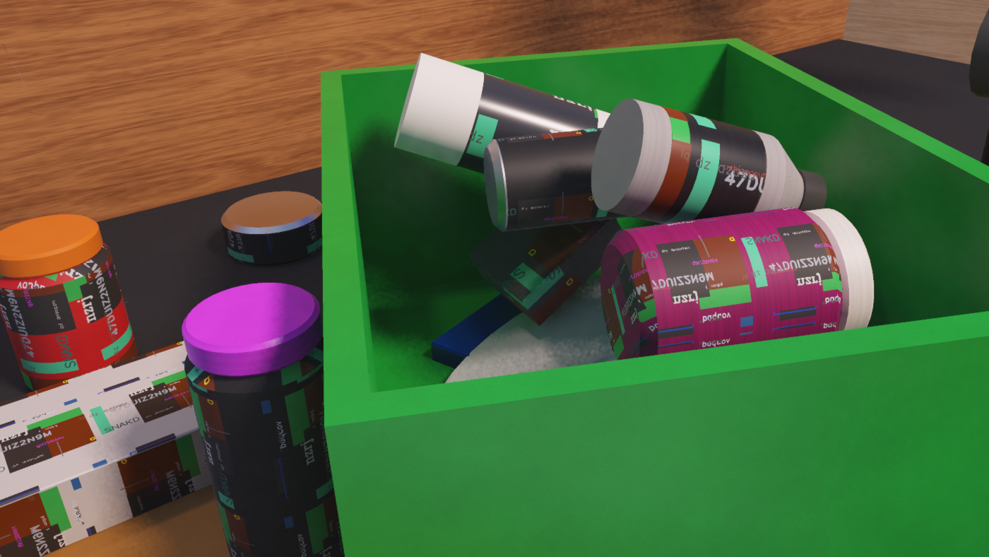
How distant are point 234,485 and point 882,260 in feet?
1.135

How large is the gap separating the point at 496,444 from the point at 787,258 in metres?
0.185

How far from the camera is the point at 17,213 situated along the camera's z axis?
77.4cm

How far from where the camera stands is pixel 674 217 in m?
0.427

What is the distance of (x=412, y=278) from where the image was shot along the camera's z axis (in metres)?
0.662

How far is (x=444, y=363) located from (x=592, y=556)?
0.294m

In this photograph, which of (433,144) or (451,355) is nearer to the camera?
(433,144)

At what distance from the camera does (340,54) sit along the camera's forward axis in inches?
35.04

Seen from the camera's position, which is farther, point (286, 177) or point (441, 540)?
point (286, 177)

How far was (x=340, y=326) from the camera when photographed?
0.291 meters

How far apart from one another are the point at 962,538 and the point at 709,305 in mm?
126

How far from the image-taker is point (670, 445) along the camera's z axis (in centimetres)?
26.9

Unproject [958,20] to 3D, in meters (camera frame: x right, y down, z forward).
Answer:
(1.729, -0.960, 3.246)

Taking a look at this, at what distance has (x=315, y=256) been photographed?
2.407 ft

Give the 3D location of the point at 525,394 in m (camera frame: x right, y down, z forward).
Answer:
(0.009, 0.034, 0.253)

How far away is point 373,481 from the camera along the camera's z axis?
0.255 m

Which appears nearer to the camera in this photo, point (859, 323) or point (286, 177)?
point (859, 323)

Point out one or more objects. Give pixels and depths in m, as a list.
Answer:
- bottle [693, 167]: 0.411 m
- can [273, 228]: 0.705 m
